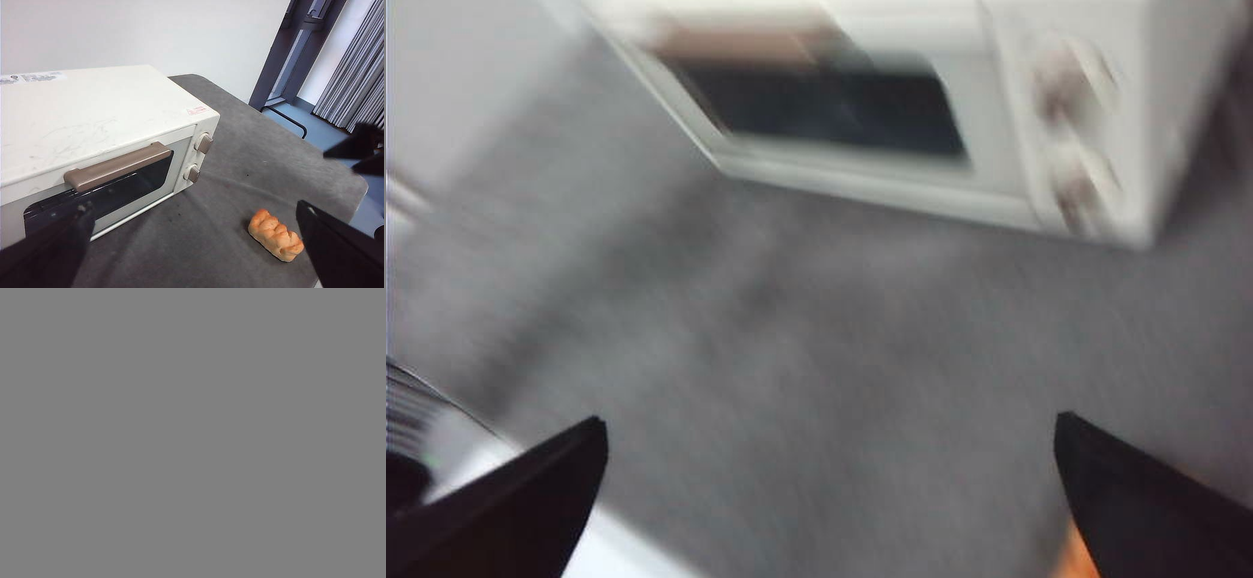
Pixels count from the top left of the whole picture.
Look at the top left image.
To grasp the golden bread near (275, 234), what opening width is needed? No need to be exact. 6 centimeters.
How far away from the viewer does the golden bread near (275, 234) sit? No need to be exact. 51 centimeters.
